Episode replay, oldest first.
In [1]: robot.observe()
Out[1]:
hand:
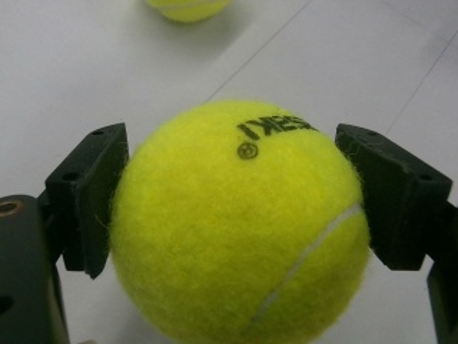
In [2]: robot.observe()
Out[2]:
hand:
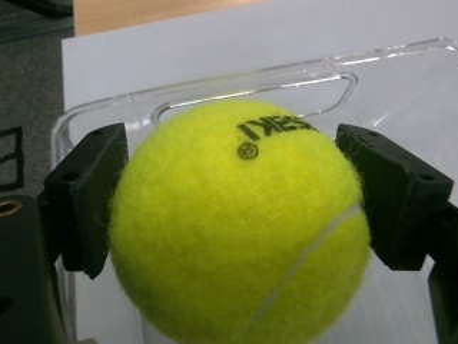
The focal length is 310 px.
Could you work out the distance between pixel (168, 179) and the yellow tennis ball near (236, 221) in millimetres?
19
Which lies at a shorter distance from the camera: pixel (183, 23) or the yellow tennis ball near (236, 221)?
yellow tennis ball near (236, 221)
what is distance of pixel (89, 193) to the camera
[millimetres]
76
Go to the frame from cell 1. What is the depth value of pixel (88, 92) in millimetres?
170
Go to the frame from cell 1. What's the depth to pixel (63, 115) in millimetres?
163
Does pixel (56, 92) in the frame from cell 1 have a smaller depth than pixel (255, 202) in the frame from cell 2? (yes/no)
no
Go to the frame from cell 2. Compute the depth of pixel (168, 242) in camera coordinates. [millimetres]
69
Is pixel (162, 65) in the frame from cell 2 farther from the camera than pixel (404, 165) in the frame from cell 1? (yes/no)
yes
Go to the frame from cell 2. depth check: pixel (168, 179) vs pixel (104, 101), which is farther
pixel (104, 101)
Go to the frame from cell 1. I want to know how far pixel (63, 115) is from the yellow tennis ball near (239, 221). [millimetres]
139
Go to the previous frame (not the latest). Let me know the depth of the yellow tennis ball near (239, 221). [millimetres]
67
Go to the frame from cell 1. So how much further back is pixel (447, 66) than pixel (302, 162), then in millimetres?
142
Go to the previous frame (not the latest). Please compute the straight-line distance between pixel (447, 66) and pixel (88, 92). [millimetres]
232
